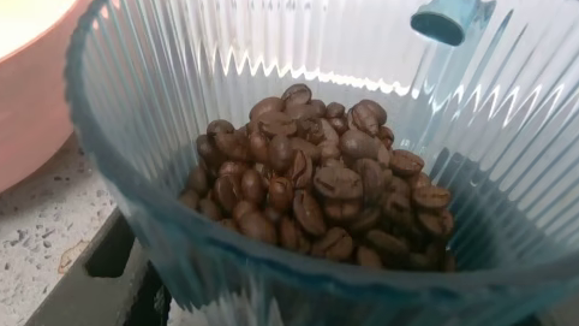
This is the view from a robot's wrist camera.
Q1. Please estimate how far the beans seen at x=314, y=193 lies from pixel x=299, y=72.
A1. 5.7 cm

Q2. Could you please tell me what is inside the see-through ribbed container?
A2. A pile of brown roasted coffee beans is inside the ribbed container.

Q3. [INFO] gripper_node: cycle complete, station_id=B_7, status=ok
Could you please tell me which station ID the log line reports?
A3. The log line reports the station ID B_7.

Q4. camera to pixel x=200, y=6 distance pls
A4. 11.3 cm

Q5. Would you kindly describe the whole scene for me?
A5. A clear, blue-tinted ribbed container partly filled with roasted coffee beans takes up most of the view. Part of a pink bowl is visible on the left, and a dark gripper part shows at the lower left. They are above a pale, speckled surface.

Q6. From this vantage point, how far off is pixel x=114, y=60?
A6. 8.6 cm

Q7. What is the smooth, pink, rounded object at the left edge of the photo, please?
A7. It looks like part of a pink bowl.

Q8. I need the depth offset of the beans seen at x=314, y=193 relative to the cup seen at x=382, y=283, please.
A8. 5.4 cm

